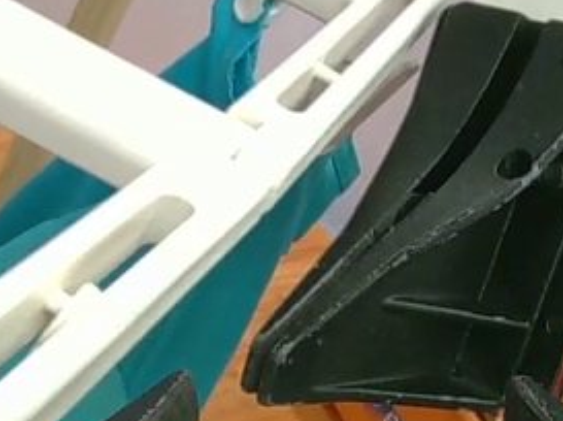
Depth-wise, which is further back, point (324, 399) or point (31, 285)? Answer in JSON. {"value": "point (324, 399)"}
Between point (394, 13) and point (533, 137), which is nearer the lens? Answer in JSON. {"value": "point (533, 137)"}
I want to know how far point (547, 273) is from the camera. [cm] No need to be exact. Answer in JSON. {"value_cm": 20}
